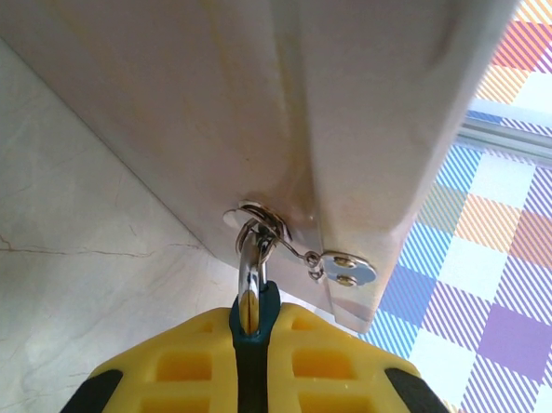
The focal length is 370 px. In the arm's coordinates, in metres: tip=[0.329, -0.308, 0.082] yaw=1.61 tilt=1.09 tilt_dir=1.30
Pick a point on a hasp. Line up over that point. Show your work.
Hasp: pixel (259, 218)
Spot straight below the gripper: (82, 242)
Error right in the image ≈ 0.015 m
Error up in the image ≈ 0.024 m
Image right, in the arm's axes = (cos(yaw), sin(yaw)) = (cos(1.61), sin(1.61)) = (-0.039, 0.999)
Image up, in the arm's axes = (-sin(yaw), cos(yaw)) = (-0.999, -0.039)
Move = error right · image right + error up · image up = 0.015 · (-0.039, 0.999) + 0.024 · (-0.999, -0.039) = (-0.025, 0.014) m
Goal = tip + move = (0.329, -0.308) + (-0.025, 0.014) = (0.304, -0.294) m
Distance to move = √((-0.025)² + 0.014²) = 0.029 m
Lined up before moving (within 0.02 m)? 0.029 ≥ 0.02, so no
